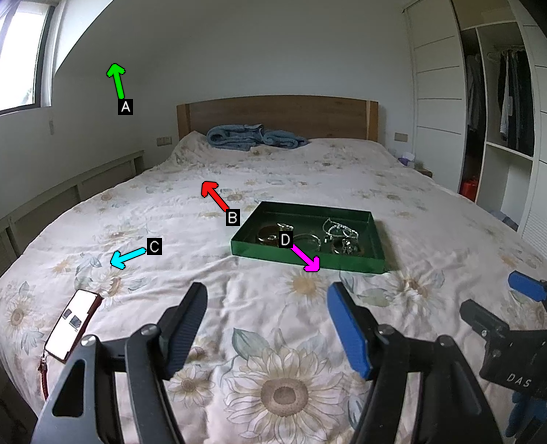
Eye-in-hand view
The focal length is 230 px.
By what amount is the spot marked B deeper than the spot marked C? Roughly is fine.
0.5 metres.
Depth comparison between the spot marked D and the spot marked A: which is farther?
The spot marked A.
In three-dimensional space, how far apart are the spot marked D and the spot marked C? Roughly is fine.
0.4 metres.
